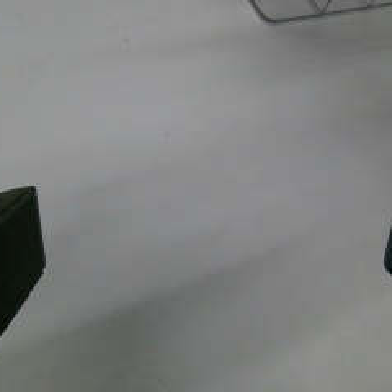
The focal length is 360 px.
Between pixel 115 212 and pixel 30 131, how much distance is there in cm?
5.6

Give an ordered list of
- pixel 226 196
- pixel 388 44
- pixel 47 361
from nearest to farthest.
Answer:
pixel 47 361
pixel 226 196
pixel 388 44

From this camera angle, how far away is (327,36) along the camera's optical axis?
0.749ft

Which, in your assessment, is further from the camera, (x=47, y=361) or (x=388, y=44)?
(x=388, y=44)

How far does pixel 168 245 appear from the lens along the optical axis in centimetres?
14.9

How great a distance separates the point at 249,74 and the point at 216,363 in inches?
5.89

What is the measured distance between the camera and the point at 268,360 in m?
0.136

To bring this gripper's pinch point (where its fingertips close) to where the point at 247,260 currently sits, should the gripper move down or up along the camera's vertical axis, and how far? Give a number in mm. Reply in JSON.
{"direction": "down", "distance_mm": 20}

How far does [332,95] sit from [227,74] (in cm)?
6.2

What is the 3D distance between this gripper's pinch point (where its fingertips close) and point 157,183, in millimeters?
55

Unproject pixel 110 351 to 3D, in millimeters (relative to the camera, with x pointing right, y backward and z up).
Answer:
(-31, -128, -57)

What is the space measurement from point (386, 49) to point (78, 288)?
9.31 inches

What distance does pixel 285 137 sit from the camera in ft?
0.608

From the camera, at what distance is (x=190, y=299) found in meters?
0.141

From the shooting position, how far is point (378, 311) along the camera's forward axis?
15.4 cm

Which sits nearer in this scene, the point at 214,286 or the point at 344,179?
the point at 214,286

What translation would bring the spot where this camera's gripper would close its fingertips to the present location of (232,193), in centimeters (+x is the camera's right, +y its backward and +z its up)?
(0.9, -5.2, 0.9)

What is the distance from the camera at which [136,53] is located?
0.192 m

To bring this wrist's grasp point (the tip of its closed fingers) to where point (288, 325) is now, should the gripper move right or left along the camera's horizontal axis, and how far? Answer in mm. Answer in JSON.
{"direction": "right", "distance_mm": 29}

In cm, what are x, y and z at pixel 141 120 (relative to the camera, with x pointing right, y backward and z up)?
(-2.7, -17.4, 3.7)

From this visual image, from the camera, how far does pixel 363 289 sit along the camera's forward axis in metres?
0.157

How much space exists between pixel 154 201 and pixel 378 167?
12.0cm

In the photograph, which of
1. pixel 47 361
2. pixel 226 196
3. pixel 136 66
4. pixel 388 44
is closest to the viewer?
pixel 47 361

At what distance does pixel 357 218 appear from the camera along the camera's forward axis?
17.2 cm

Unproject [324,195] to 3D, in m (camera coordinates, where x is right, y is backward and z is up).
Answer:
(0.063, -0.174, 0.000)

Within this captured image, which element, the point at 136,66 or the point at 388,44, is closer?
the point at 136,66

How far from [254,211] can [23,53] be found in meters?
0.140
